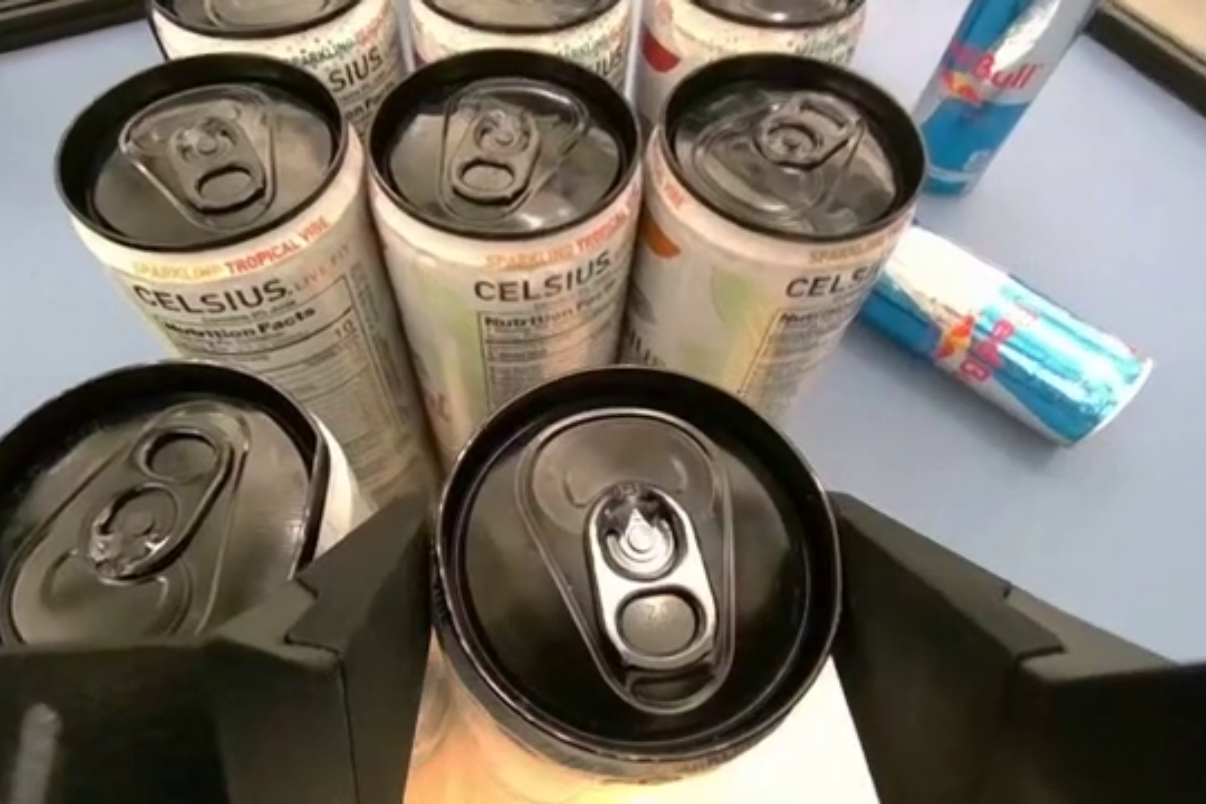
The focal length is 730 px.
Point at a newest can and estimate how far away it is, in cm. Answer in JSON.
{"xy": [785, 146], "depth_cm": 14.4}
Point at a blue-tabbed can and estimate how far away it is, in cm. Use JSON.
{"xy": [952, 309], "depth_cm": 32.3}
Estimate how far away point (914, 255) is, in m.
0.33
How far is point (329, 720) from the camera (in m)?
0.06
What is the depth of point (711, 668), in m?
0.09
